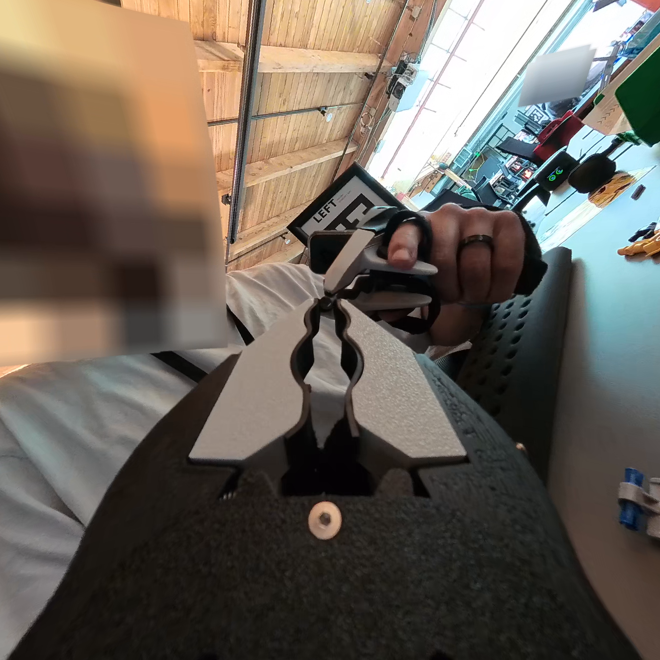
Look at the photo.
### At what distance from the camera does the point at (475, 495) appear? Tell me briefly.
5.7 cm from the camera.

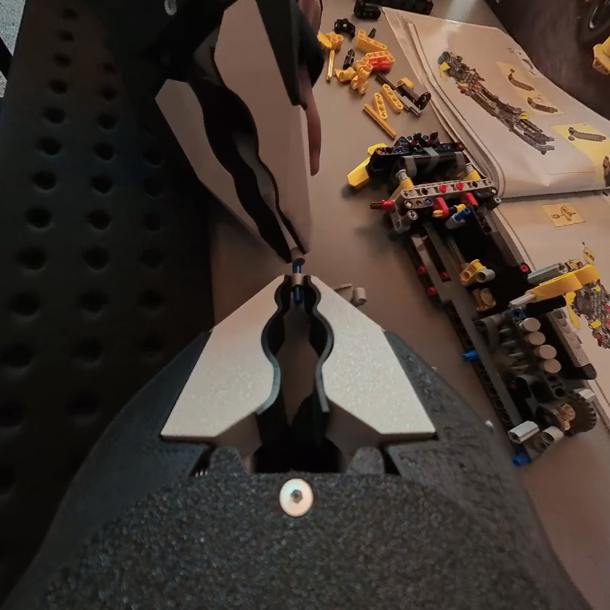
### At what distance from the camera does the point at (500, 606) appear? Tell me briefly.
3.8 cm from the camera.

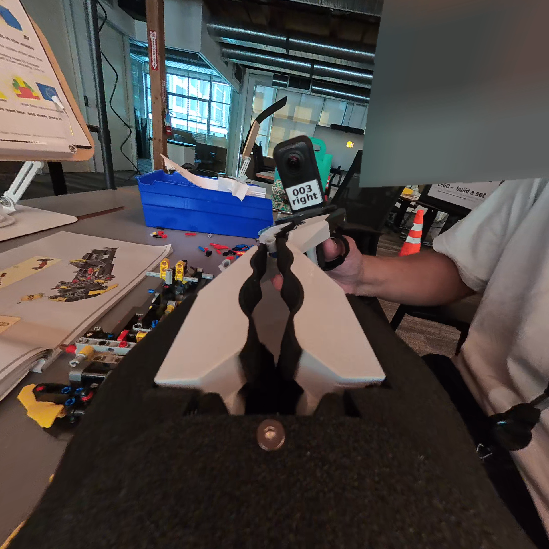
### At what distance from the camera does the point at (72, 187) appear? Tell me briefly.
302.3 cm from the camera.

